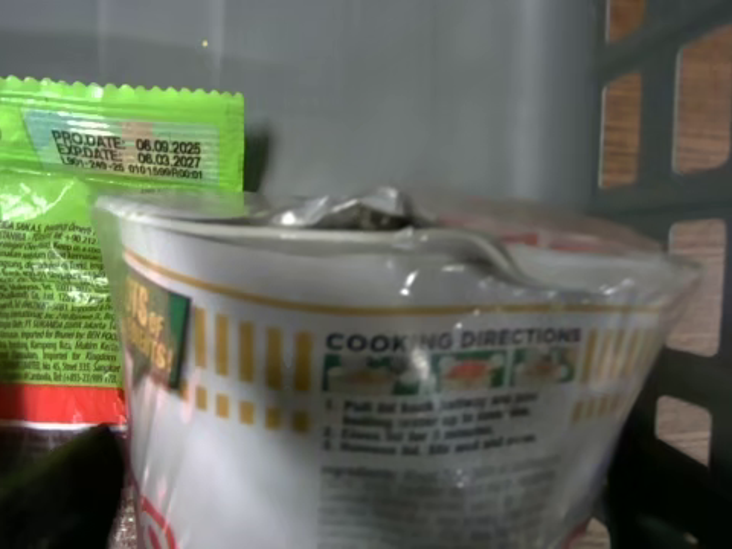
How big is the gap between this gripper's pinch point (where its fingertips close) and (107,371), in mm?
58

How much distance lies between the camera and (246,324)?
5.7cm

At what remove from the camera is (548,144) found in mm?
139

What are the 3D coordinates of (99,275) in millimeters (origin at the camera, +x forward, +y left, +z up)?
(110, 59, 0)

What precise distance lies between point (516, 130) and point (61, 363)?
130mm

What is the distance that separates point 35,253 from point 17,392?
0.030 meters

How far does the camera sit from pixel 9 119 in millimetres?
105

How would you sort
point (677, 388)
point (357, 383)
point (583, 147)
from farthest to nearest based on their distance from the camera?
1. point (583, 147)
2. point (677, 388)
3. point (357, 383)

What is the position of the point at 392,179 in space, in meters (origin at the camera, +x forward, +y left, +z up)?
(0.140, -0.008, 0.027)

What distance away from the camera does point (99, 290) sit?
0.359 feet

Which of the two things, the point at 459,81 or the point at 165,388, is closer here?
the point at 165,388

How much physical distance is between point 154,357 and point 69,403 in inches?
2.32

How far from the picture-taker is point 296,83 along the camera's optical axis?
0.451ft

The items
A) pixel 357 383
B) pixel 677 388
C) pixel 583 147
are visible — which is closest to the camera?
pixel 357 383

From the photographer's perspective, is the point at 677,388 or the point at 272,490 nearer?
the point at 272,490

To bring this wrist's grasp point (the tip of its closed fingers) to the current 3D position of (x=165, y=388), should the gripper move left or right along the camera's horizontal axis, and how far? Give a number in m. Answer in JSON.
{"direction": "left", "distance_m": 0.025}

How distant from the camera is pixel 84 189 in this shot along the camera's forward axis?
0.365 ft

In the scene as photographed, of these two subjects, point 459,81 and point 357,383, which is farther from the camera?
point 459,81

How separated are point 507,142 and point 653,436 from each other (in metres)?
0.089

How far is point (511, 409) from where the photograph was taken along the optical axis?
6.1 centimetres

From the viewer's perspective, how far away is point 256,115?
137mm

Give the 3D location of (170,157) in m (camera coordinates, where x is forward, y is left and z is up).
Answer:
(0.116, 0.046, 0.027)

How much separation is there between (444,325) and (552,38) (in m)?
0.117

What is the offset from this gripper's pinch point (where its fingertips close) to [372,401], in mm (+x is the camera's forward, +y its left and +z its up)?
(-38, -1, 19)

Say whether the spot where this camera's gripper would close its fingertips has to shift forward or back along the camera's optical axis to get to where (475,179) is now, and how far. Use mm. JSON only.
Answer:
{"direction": "forward", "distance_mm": 47}

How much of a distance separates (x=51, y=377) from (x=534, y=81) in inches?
5.66

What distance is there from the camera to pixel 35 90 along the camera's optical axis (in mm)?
103
